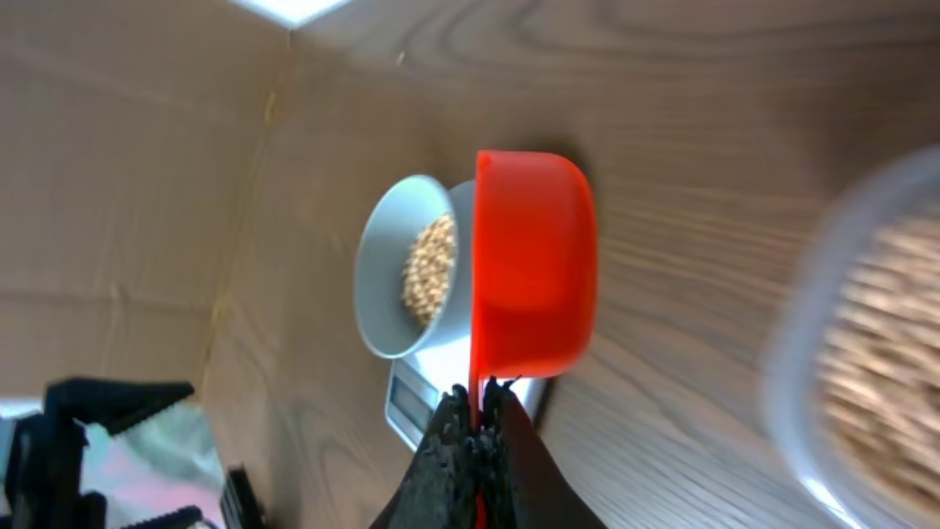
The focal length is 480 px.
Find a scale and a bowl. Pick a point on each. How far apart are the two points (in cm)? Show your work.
Scale: pixel (429, 369), depth ≈ 37.1 cm
Bowl: pixel (416, 200), depth ≈ 33.5 cm
Offset in the image plane ≈ 12.7 cm
Depth offset = 37.1 − 33.5 = 3.6 cm
Straight-line distance = √(offset in the image plane² + depth offset²) = √(12.7² + 3.6²) = 13.2 cm
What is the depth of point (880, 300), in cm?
14.3
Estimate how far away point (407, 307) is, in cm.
35.3
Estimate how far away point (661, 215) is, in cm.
26.7
